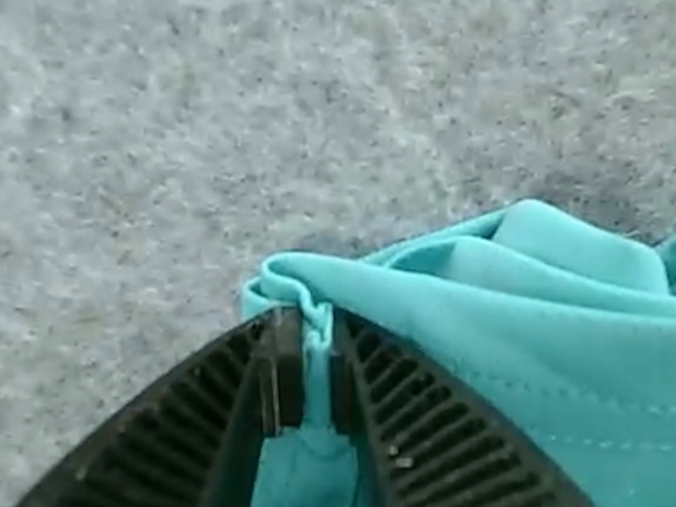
Determine the distance from the spot at pixel (442, 305) to the spot at pixel (297, 413).
A) 26 mm B) 49 mm
Answer: A
Based on this photo, what's the distance between the spot at pixel (249, 119) and the spot at pixel (229, 312)?
A) 69 mm B) 32 mm C) 152 mm D) 14 mm
Answer: B
Please compute the straight-line distance between the spot at pixel (174, 206) and the spot at pixel (387, 399).
A) 47 mm B) 77 mm C) 127 mm D) 210 mm
Answer: A
What's the camera's distance to the spot at pixel (297, 413)?
A) 117 mm B) 178 mm
Answer: A
